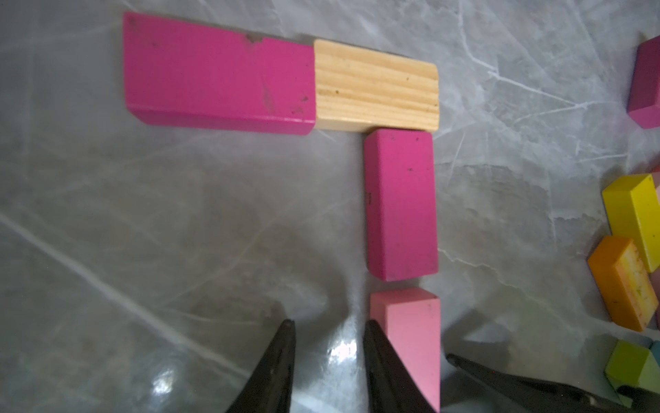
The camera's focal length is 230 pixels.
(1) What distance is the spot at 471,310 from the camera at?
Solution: approximately 5.1 in
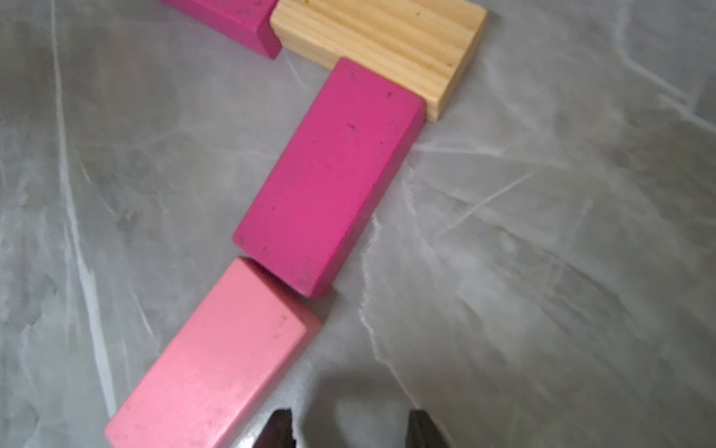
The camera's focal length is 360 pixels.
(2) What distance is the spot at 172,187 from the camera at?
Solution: approximately 4.9 in
